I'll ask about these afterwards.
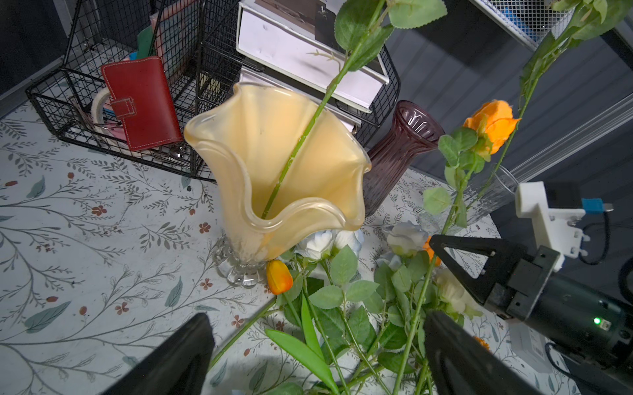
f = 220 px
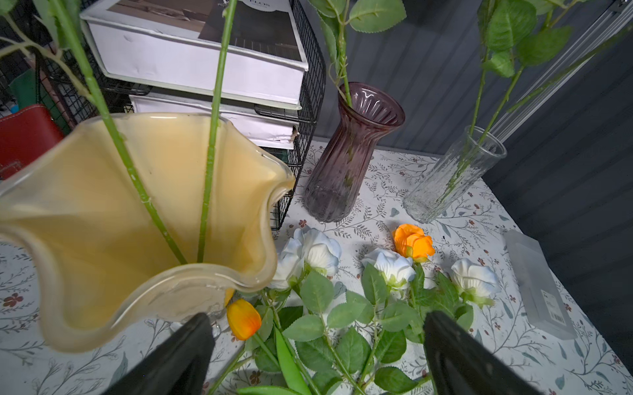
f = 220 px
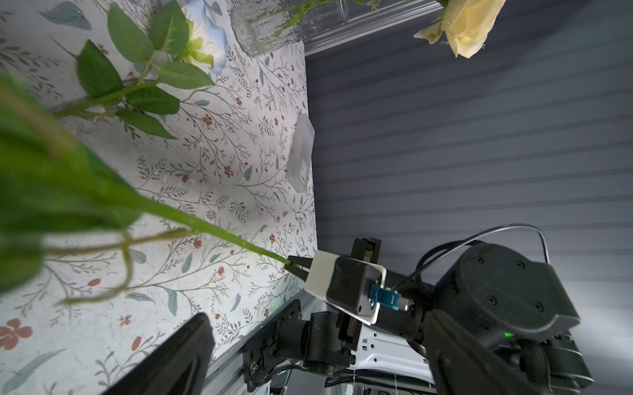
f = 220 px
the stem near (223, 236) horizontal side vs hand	left
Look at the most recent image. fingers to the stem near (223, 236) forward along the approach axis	0.20 metres
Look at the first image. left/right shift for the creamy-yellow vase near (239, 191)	0.05 metres to the left
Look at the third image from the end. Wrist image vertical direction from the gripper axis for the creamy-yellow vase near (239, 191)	up
